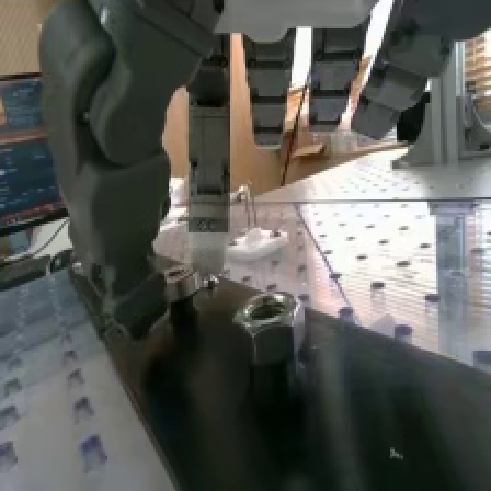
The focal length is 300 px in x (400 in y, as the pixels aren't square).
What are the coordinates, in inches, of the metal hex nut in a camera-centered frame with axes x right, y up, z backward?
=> 0.3, -0.6, -3.2
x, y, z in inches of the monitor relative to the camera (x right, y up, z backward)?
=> -24.6, 4.1, -33.4
